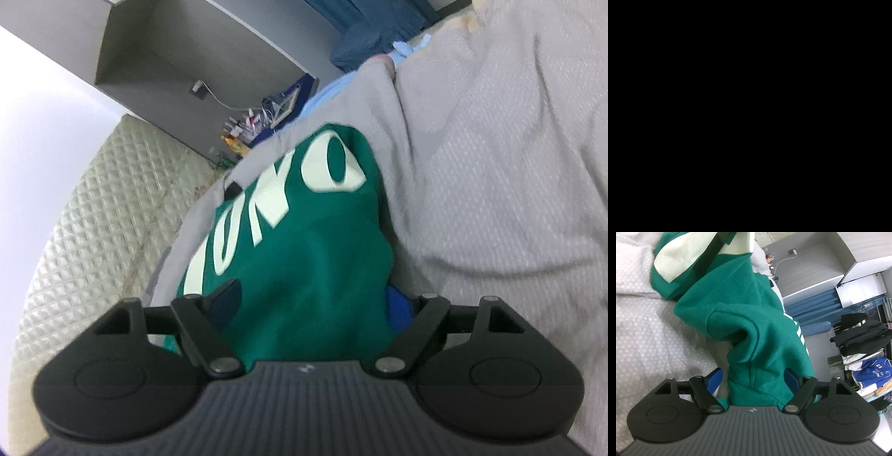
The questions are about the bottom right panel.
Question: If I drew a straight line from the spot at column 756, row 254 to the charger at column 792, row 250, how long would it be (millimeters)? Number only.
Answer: 1102

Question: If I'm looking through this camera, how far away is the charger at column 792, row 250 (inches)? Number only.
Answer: 50.7

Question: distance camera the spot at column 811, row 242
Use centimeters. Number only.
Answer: 112.2

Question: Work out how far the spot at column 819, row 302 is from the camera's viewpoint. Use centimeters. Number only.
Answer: 218.1

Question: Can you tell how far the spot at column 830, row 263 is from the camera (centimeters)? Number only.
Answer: 119.6

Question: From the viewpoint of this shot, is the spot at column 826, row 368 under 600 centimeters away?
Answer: Yes

